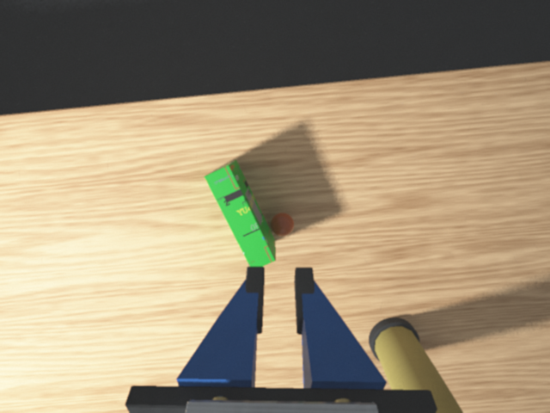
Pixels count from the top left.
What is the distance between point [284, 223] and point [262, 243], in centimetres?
7
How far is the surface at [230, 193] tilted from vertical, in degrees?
90
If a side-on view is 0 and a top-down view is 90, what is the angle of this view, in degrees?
78
